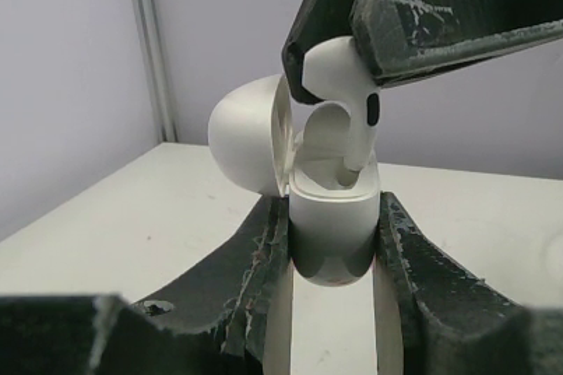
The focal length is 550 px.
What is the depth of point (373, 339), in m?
0.494
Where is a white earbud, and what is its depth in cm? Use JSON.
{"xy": [337, 77], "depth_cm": 11.4}
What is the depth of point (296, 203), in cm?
11.9
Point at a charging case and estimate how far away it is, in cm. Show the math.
Position in the image: (259, 151)
Endpoints: (242, 87), (372, 256)
Span in pixels = sqrt((372 - 242)^2 + (256 - 87)^2) = 213 px
True span ≈ 4.9 cm
Distance from the camera = focal length * true span / span in pixels = 550 * 4.9 / 213 = 12.7 cm
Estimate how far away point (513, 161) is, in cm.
81.7
